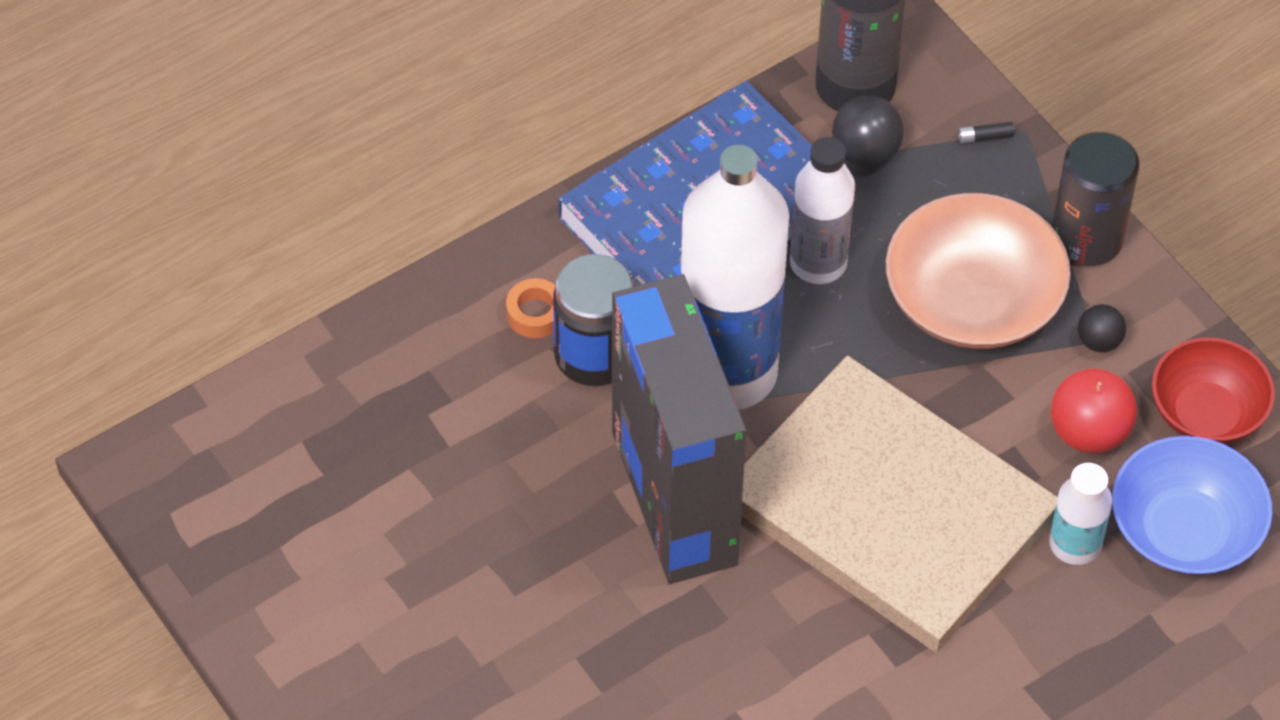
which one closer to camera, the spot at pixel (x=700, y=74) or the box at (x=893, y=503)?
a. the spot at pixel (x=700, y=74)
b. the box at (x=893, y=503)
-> b
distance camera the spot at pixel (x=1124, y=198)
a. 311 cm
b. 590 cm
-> a
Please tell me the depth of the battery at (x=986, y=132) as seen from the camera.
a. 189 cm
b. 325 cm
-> b
